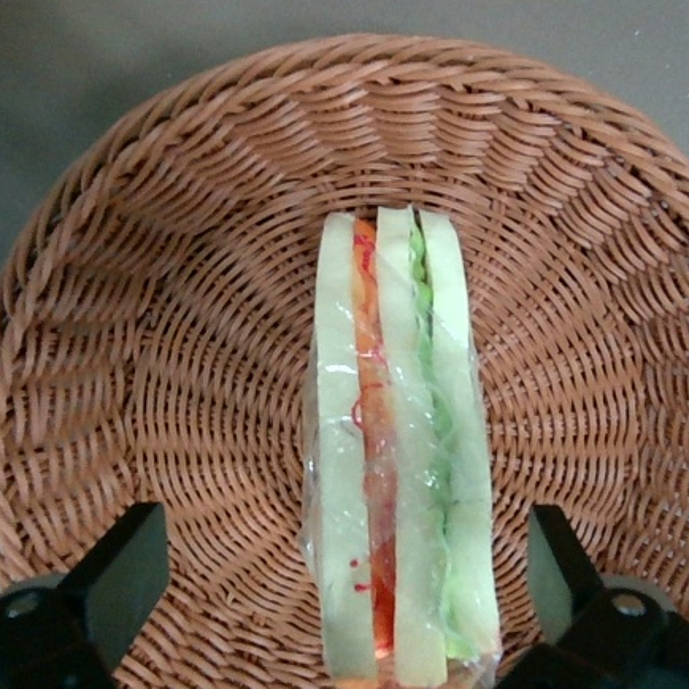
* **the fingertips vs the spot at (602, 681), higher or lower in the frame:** higher
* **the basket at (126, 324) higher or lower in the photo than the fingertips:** higher
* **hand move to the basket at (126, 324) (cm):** left by 9.7 / up by 3.4 / forward by 9.3
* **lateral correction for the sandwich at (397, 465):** right
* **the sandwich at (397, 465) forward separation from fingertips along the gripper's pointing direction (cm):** 1.5
